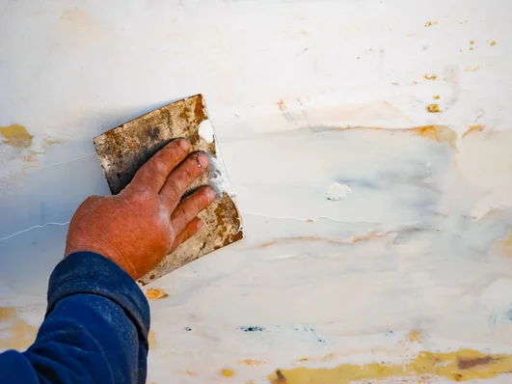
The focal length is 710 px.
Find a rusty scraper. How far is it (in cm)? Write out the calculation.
Location: (145, 145)
Edge pixels: (143, 116), (212, 251)
Span in the image = sqrt((212 - 143)**2 + (251 - 116)**2) = 152 px
Actual span ~ 17.0 cm
Depth = focal length * actual span / span in the image = 710 * 17.0 / 152 = 79.4 cm
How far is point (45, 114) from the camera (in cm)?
80.3
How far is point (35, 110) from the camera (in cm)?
80.1
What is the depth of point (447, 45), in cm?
77.1
